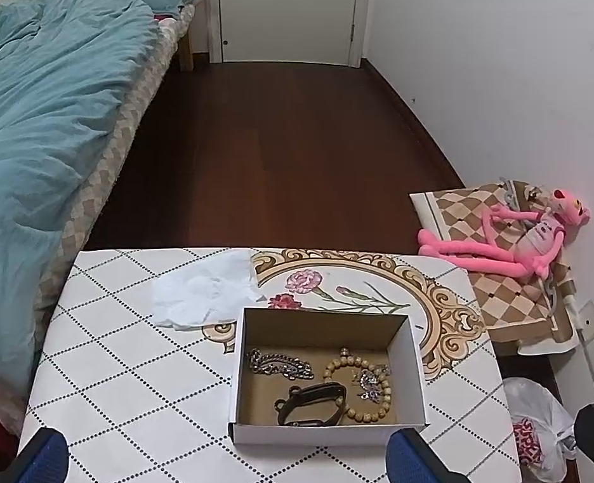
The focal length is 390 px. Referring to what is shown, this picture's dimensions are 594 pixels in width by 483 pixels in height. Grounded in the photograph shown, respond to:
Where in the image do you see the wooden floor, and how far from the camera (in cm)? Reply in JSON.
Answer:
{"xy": [272, 152], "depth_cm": 151.3}

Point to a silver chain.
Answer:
(279, 363)

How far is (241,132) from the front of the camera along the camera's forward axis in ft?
5.283

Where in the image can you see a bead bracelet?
(358, 385)

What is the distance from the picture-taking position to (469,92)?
50.41 inches

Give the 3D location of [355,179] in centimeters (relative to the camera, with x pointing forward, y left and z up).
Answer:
(145.3, -22.4, 23.7)

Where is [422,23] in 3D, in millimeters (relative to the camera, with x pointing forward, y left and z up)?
(1521, -605, 1012)

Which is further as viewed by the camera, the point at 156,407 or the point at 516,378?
the point at 516,378

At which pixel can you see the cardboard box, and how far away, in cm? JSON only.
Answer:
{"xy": [409, 346], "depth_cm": 37.6}

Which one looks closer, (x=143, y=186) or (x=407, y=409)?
(x=407, y=409)

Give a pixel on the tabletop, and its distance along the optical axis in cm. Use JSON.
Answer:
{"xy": [158, 457], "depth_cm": 31.7}

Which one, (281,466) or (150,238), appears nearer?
(281,466)

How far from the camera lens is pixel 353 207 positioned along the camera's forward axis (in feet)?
4.376

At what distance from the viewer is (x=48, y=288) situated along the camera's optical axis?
1.503 feet

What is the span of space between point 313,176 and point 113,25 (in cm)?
86.3

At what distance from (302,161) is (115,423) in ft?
4.185

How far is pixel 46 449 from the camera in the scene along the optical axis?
0.251 feet

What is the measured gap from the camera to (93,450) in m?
0.308

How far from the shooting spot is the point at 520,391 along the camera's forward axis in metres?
0.781

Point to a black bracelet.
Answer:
(310,403)

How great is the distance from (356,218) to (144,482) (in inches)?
43.38

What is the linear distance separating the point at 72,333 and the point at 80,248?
196mm

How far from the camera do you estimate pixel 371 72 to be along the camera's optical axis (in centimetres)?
223.2
